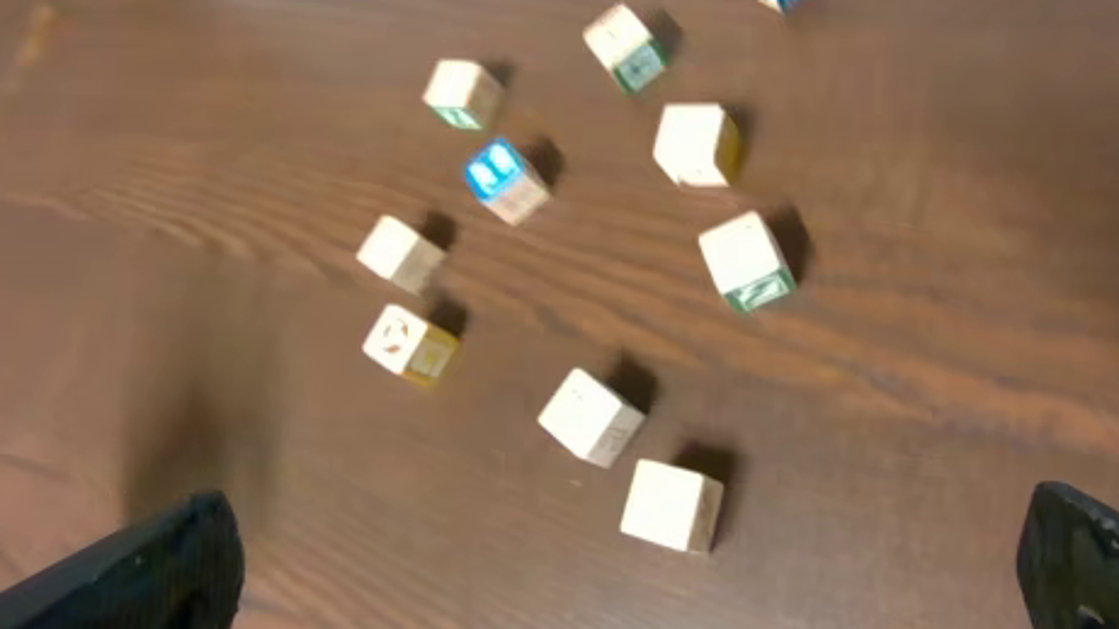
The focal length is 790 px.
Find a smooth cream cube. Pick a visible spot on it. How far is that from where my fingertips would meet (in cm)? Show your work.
Where the fingertips would meet: pixel (612, 555), depth ~ 9.5 cm
Smooth cream cube: pixel (673, 499), depth ~ 32.1 cm
Ahead = object depth - fingertip depth = 32.1 - 9.5 = 22.6 cm
Right of the fingertips ~ 2.4 cm
Down from the fingertips ~ 6.0 cm
Total distance = sqrt(ahead**2 + right**2 + down**2) = sqrt(22.6**2 + 2.4**2 + 6.0**2) = 23.5 cm
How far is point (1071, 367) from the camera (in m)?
0.302
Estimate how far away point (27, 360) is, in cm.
62.4
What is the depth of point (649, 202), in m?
0.419
